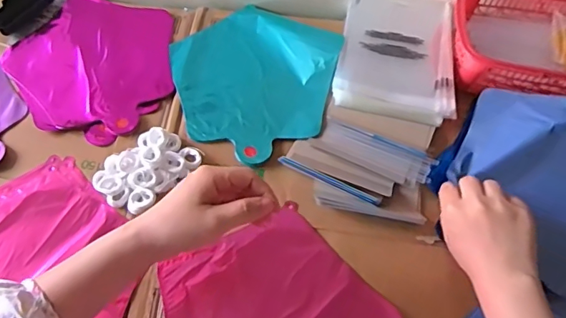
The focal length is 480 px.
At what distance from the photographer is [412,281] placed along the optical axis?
541 millimetres

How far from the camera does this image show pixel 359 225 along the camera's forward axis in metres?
0.561

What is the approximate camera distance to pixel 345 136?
1.980ft

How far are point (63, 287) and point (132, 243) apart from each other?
0.064 m

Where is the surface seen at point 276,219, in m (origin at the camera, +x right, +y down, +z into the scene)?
(-0.010, 0.069, 0.550)

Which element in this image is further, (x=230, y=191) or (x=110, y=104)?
(x=110, y=104)

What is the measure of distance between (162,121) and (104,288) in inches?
11.00

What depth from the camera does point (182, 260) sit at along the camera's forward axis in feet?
1.680

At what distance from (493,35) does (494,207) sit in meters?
0.377

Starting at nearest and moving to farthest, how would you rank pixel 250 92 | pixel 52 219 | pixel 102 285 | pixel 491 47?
pixel 102 285 < pixel 52 219 < pixel 250 92 < pixel 491 47

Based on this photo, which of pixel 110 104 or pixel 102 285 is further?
pixel 110 104

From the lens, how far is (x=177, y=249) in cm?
37.4

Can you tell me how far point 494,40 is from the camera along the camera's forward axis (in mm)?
779

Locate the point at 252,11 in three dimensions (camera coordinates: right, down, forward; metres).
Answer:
(-0.048, -0.224, 0.725)

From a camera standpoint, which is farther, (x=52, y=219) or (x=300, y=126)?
(x=300, y=126)

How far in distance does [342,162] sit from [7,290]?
15.12 inches

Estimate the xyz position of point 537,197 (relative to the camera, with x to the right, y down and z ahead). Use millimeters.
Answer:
(300, 46, 652)

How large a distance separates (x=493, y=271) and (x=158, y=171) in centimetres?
34.6

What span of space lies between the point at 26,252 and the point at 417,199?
0.443 m

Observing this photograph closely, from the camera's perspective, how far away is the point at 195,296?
50.4 centimetres

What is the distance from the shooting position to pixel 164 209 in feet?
1.214

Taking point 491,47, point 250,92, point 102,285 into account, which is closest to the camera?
point 102,285

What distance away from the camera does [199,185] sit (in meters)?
0.378
